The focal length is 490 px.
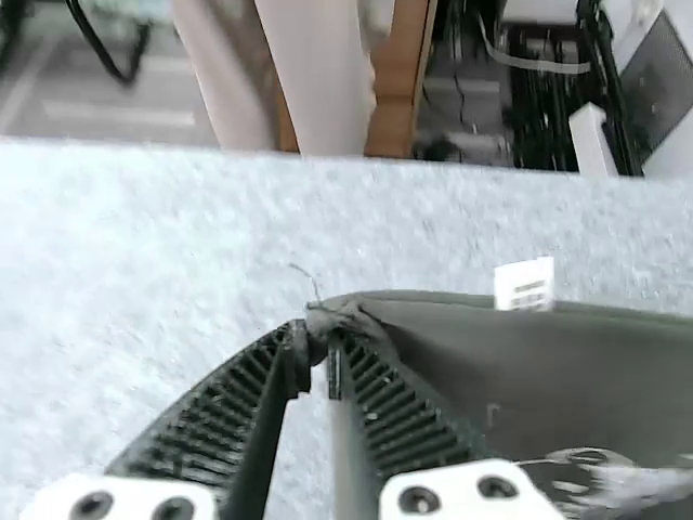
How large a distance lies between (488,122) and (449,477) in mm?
1384

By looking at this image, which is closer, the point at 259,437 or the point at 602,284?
the point at 259,437

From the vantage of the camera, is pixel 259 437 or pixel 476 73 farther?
pixel 476 73

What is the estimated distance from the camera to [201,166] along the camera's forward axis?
0.516 m

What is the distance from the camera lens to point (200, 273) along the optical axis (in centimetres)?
45.3

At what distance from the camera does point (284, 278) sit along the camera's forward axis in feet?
1.449

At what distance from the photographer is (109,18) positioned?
61.84 inches

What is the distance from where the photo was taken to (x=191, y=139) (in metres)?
1.347

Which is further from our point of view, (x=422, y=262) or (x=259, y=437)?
(x=422, y=262)

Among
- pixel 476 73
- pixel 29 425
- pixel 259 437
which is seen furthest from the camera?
pixel 476 73

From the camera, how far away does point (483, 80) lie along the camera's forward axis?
142.6 centimetres

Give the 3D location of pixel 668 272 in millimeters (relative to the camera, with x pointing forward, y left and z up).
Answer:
(414, -281, -15)

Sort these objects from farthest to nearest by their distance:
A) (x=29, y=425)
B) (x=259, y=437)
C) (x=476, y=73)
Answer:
(x=476, y=73) → (x=29, y=425) → (x=259, y=437)

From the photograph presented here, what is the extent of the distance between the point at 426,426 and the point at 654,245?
43.0 cm

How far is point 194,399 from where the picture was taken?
0.096m

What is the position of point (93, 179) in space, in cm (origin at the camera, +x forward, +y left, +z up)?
(52.2, 25.3, 7.9)

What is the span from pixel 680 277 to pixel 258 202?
0.378m

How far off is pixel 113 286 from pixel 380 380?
0.413m

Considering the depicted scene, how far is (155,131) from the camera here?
1371 millimetres

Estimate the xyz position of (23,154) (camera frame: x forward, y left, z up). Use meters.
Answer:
(0.550, 0.346, 0.111)

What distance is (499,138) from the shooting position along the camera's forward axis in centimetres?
130.6

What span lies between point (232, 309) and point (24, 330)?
0.188 m

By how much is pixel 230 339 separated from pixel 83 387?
12.5 cm
